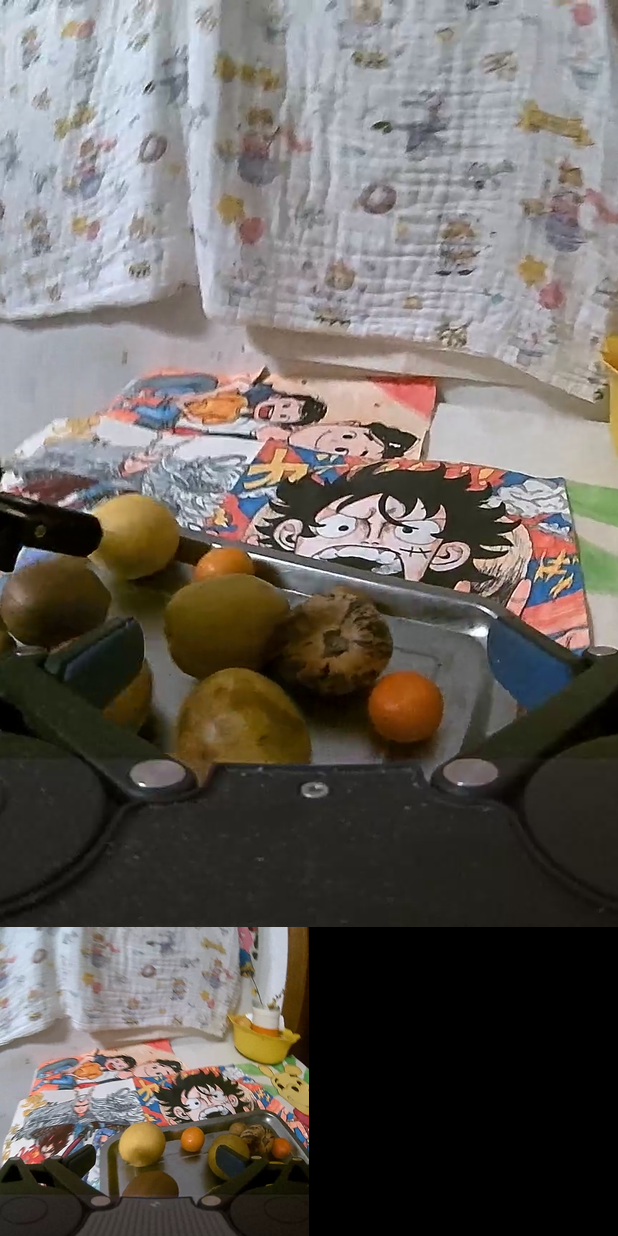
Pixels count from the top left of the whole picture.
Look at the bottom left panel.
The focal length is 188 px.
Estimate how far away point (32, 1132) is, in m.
0.26
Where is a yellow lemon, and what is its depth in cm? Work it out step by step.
Position in the image: (142, 1144)
Edge pixels: (134, 1167), (149, 1122)
Apparent span = √((149 − 134)² + (1167 − 1122)²) = 47 px
Real span ≈ 5.8 cm
Depth = focal length × real span / apparent span = 188 × 5.8 / 47 = 23.2 cm
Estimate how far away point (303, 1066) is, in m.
0.45
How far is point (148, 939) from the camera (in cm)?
31.9
